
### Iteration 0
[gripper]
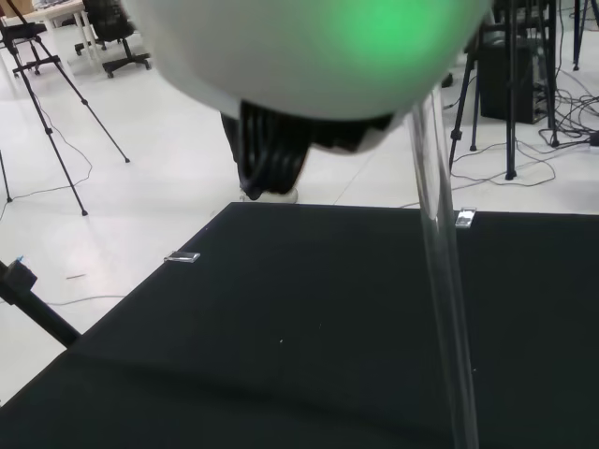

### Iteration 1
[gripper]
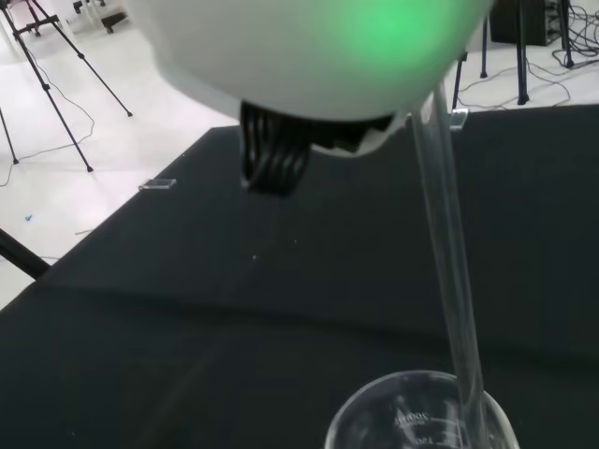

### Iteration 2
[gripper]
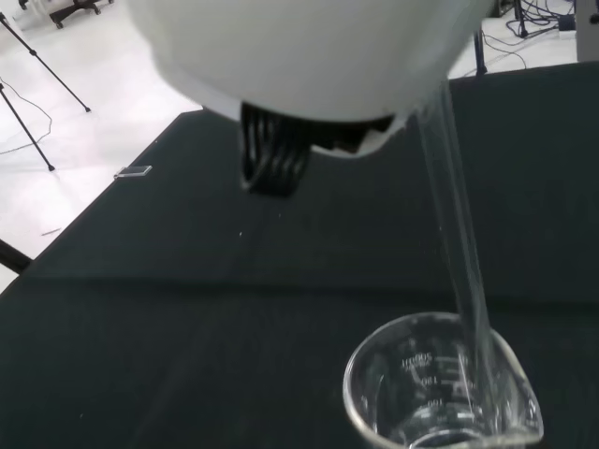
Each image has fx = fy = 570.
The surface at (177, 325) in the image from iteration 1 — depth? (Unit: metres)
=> 0.46 m.
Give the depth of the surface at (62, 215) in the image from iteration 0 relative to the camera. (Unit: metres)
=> 2.90 m.
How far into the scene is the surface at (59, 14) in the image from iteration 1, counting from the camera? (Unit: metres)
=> 6.61 m.
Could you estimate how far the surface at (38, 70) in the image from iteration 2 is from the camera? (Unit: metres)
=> 4.35 m.
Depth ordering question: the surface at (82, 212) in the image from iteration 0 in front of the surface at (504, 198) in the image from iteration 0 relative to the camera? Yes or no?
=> No.
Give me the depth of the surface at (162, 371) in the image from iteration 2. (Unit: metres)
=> 0.41 m.
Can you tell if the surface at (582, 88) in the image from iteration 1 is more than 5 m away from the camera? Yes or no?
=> No.
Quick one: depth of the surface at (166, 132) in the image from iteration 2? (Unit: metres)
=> 0.76 m.
